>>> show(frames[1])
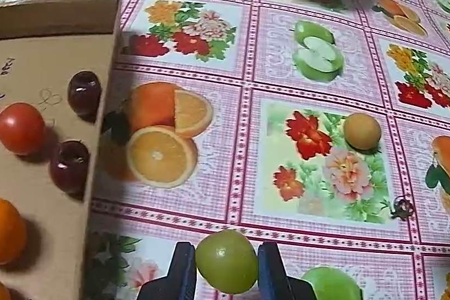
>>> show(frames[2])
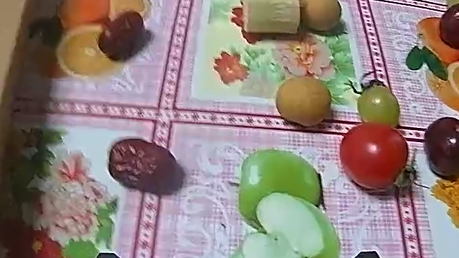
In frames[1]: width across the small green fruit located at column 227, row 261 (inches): 0.8
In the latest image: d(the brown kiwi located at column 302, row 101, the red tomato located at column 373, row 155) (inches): 1.8
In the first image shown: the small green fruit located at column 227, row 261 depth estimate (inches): 4.5
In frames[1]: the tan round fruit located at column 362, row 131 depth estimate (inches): 8.7
